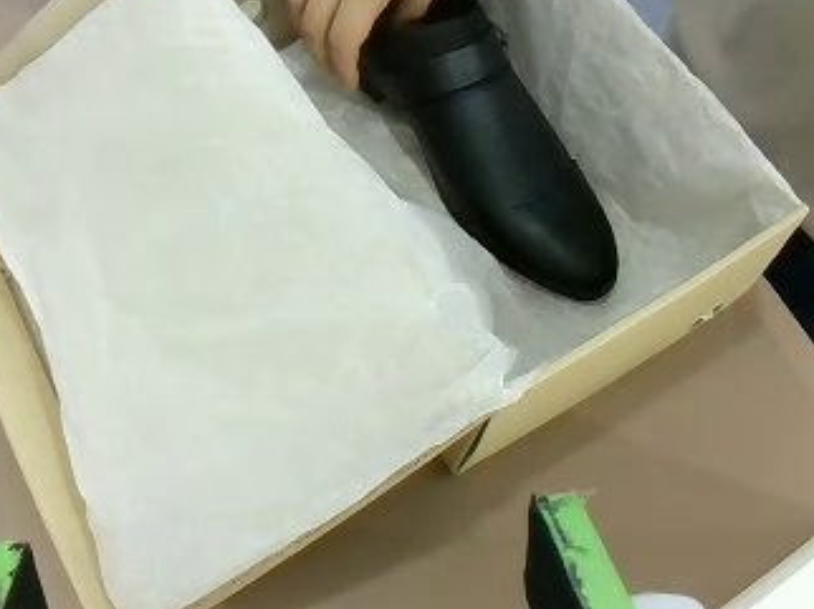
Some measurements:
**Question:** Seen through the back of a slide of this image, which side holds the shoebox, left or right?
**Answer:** left

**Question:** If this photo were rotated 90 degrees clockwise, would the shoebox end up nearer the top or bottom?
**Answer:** bottom

